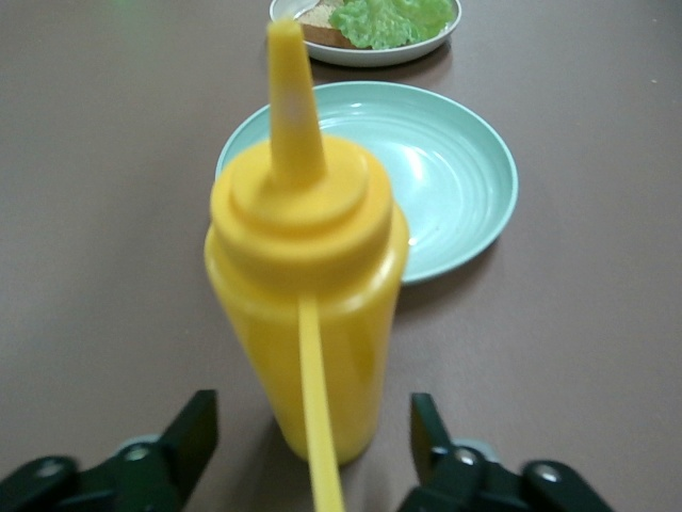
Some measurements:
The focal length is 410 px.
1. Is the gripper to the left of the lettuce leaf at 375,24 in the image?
yep
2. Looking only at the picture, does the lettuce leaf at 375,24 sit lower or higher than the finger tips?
higher
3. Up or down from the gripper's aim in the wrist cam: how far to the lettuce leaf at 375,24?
9.9 inches up
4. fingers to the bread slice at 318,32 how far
14.8 inches
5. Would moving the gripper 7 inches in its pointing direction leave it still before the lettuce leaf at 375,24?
yep
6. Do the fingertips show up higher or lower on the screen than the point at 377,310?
lower
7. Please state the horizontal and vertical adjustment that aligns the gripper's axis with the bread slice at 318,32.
0.5 inches left / 10.0 inches up
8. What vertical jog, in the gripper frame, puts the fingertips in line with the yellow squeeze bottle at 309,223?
3.0 inches up
